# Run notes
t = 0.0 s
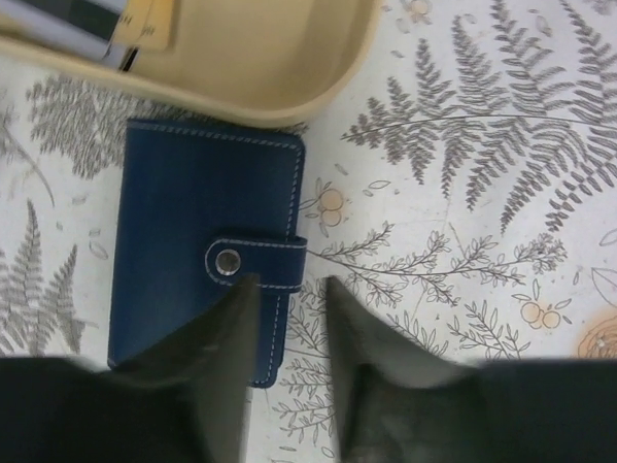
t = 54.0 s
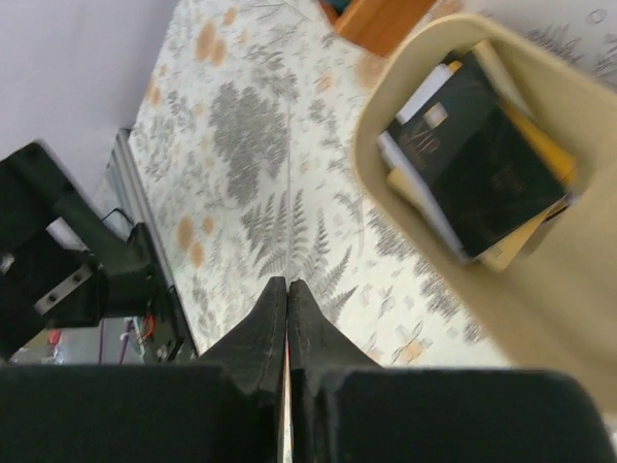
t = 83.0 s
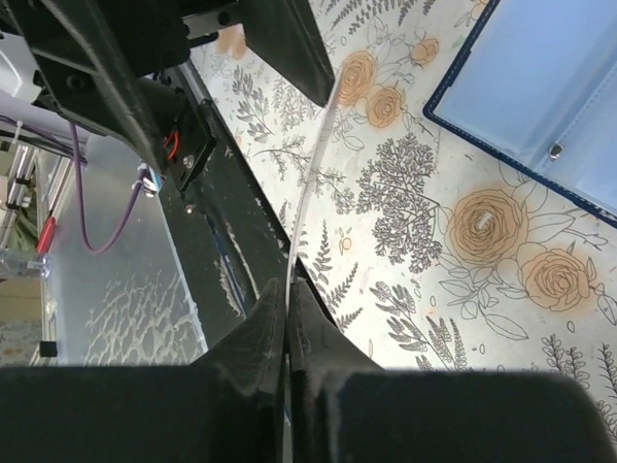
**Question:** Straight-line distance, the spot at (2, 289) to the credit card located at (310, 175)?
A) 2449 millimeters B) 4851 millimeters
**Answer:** A

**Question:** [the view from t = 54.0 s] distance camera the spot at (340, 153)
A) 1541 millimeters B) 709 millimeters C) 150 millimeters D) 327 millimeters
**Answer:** D

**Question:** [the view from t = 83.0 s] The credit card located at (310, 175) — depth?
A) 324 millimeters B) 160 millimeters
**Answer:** A

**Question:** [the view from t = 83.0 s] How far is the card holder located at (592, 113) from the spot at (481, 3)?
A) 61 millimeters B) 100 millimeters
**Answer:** B

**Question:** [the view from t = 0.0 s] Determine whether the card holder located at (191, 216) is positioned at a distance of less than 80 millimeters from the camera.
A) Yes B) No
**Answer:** B

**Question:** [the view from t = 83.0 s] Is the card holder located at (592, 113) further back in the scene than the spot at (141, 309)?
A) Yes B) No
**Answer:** B

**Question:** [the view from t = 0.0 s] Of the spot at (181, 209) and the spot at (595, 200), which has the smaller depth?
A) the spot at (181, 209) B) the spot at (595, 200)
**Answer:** A

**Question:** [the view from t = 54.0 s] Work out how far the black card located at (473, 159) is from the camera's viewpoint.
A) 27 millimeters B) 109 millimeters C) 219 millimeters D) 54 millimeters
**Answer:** C

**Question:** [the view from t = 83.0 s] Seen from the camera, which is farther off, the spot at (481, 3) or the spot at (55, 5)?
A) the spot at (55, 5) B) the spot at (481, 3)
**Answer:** B

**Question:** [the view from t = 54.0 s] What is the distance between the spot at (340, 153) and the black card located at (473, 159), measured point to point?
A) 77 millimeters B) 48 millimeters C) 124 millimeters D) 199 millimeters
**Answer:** C

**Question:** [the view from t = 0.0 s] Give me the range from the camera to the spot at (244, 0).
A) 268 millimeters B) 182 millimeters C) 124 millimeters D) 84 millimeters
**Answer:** B

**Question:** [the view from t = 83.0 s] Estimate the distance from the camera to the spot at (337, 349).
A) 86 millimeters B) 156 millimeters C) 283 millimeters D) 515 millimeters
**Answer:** A

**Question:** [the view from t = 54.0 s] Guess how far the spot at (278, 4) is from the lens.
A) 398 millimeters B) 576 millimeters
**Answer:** A

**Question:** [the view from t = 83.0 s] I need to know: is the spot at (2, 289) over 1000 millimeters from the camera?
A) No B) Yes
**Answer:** B

